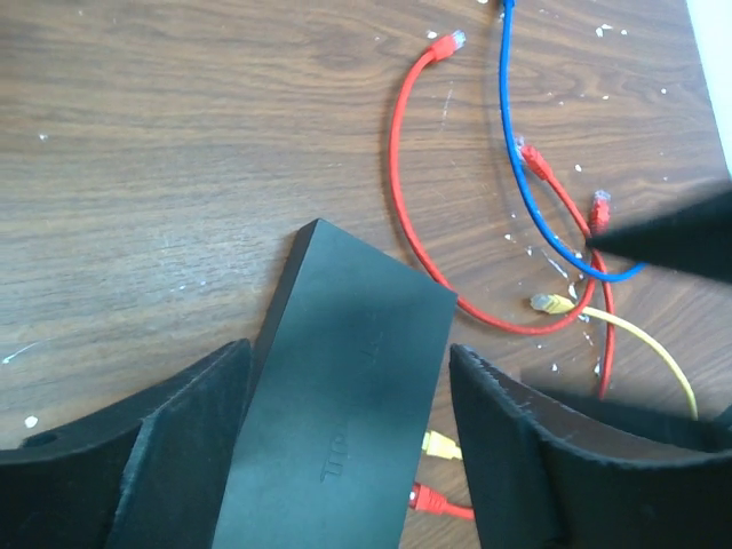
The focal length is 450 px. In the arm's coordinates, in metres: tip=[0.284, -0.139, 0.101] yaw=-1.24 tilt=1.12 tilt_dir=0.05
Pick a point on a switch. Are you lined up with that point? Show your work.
Switch: pixel (343, 388)
Going straight down, the gripper lands at: (279, 356)
Offset right in the picture ≈ 0.033 m
Offset up in the picture ≈ -0.015 m
Picture right, in the arm's axes = (cos(yaw), sin(yaw)) = (cos(-1.24), sin(-1.24)) = (0.325, -0.946)
Picture up, in the arm's axes = (-sin(yaw), cos(yaw)) = (0.946, 0.325)
Move = offset right · picture right + offset up · picture up = 0.033 · (0.325, -0.946) + (-0.015) · (0.946, 0.325) = (-0.003, -0.036) m
New position = tip + move = (0.284, -0.139) + (-0.003, -0.036) = (0.281, -0.175) m
Distance to move = √((-0.003)² + (-0.036)²) = 0.036 m
Lined up (within 0.02 m)? 0.036 ≥ 0.02, so no
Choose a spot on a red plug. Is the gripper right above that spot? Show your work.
Red plug: pixel (429, 499)
Going straight down, the gripper lands at: (279, 356)
Offset right in the picture ≈ 0.093 m
Offset up in the picture ≈ -0.076 m
Picture right, in the arm's axes = (cos(yaw), sin(yaw)) = (cos(-1.24), sin(-1.24)) = (0.325, -0.946)
Picture up, in the arm's axes = (-sin(yaw), cos(yaw)) = (0.946, 0.325)
Move = offset right · picture right + offset up · picture up = 0.093 · (0.325, -0.946) + (-0.076) · (0.946, 0.325) = (-0.042, -0.113) m
New position = tip + move = (0.284, -0.139) + (-0.042, -0.113) = (0.242, -0.252) m
Distance to move = √((-0.042)² + (-0.113)²) = 0.121 m
Lined up (within 0.02 m)? 0.121 ≥ 0.02, so no
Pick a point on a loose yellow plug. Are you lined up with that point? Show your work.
Loose yellow plug: pixel (549, 303)
Going straight down, the gripper lands at: (279, 356)
Offset right in the picture ≈ 0.214 m
Offset up in the picture ≈ 0.043 m
Picture right, in the arm's axes = (cos(yaw), sin(yaw)) = (cos(-1.24), sin(-1.24)) = (0.325, -0.946)
Picture up, in the arm's axes = (-sin(yaw), cos(yaw)) = (0.946, 0.325)
Move = offset right · picture right + offset up · picture up = 0.214 · (0.325, -0.946) + 0.043 · (0.946, 0.325) = (0.110, -0.188) m
New position = tip + move = (0.284, -0.139) + (0.110, -0.188) = (0.394, -0.327) m
Distance to move = √(0.110² + (-0.188)²) = 0.218 m
Lined up (within 0.02 m)? 0.218 ≥ 0.02, so no
